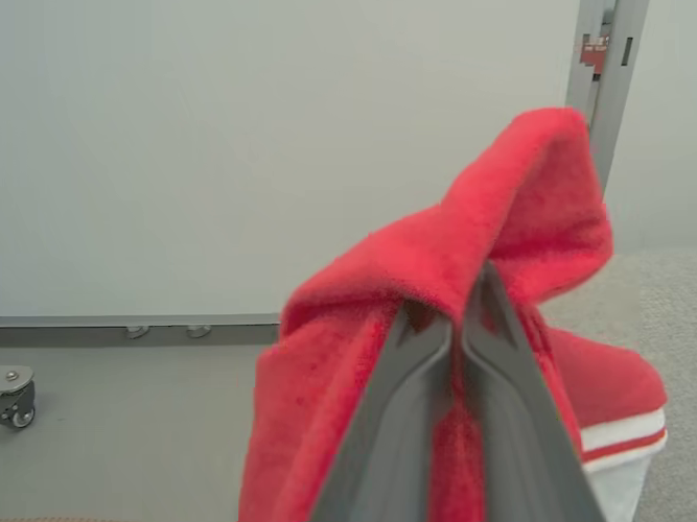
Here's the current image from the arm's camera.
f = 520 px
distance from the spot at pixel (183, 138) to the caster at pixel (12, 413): 17.0 inches
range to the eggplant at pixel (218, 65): eggplant not found
